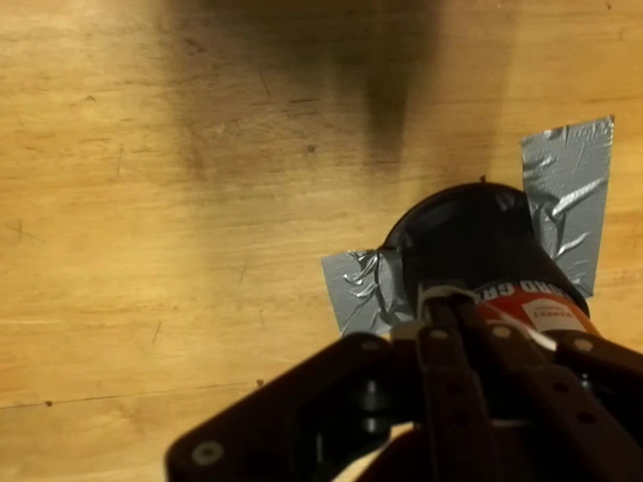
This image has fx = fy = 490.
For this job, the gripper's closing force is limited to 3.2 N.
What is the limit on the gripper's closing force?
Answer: 3.2 N
Let me know whether the surface at (361, 408) is farther from the camera than 0.07 metres. True or false?
Answer: True.
Judging from the image, how far is the cup at (467, 233) from the surface at (636, 367)?
Answer: 0.144 metres.
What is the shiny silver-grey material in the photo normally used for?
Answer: sticking or holding things in place
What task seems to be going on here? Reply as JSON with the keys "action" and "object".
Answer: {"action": "reaching for or gripping", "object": "black container with a red label"}
Tell me which of the cup at (467, 233) and the surface at (486, 433) sits nearer to the lens.
Answer: The surface at (486, 433).
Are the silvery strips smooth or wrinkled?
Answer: The silvery strips are wrinkled in places.
